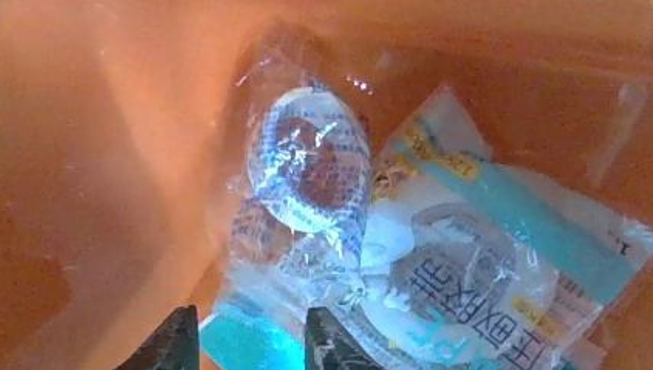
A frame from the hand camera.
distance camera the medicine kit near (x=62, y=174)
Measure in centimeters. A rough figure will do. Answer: Around 12 centimeters
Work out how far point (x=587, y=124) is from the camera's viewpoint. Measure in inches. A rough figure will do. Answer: Around 7 inches
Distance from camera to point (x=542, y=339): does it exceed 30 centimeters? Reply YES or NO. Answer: NO
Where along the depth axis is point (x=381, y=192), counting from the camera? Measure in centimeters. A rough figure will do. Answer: Around 18 centimeters
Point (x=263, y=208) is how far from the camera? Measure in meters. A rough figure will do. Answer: Around 0.17 meters
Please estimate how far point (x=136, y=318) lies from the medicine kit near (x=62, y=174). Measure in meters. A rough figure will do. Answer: Around 0.05 meters
